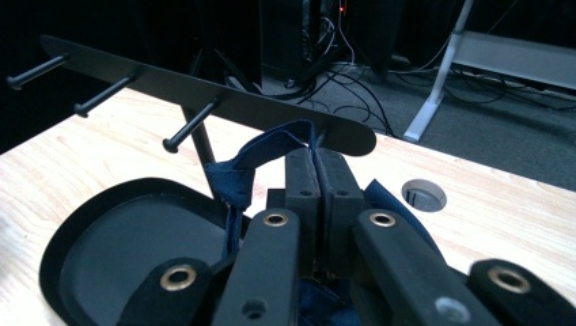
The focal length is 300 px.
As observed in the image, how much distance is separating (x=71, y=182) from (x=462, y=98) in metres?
1.78

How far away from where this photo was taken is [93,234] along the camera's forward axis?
32.3 cm

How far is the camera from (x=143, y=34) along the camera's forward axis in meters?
1.20

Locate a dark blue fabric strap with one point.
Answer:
(268,155)

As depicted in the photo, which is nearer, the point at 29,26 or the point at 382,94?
the point at 29,26

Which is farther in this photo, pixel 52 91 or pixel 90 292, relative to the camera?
pixel 52 91

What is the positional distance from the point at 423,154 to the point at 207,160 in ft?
0.96

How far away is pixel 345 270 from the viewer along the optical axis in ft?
0.27

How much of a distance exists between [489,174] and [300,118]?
1.067 ft

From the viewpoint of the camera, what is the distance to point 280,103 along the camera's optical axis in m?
0.15

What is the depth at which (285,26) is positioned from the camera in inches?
57.49

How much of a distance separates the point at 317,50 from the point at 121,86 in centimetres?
170.5

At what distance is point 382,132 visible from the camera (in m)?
1.44

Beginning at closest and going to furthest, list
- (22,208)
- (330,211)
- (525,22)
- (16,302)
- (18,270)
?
1. (330,211)
2. (16,302)
3. (18,270)
4. (22,208)
5. (525,22)

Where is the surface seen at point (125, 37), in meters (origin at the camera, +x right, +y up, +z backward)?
(-0.628, 0.493, -1.141)

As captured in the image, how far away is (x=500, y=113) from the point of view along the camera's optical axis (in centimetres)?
150.0

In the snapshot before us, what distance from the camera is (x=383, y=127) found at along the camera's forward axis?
147.0 cm

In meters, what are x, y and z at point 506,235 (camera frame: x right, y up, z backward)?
(0.225, -0.074, -0.300)
